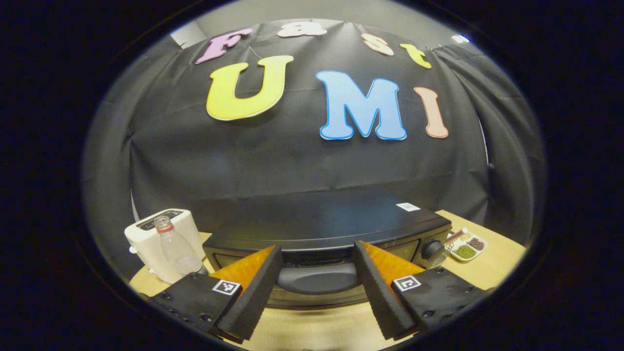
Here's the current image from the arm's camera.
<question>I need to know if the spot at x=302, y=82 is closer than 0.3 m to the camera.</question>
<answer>No.</answer>
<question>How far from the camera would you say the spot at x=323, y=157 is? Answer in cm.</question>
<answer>49.1 cm.</answer>
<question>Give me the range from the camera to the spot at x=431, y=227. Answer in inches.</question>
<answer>6.1 in.</answer>
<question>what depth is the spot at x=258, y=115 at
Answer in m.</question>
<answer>0.444 m.</answer>
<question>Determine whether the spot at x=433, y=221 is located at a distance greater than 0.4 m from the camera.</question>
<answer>No.</answer>
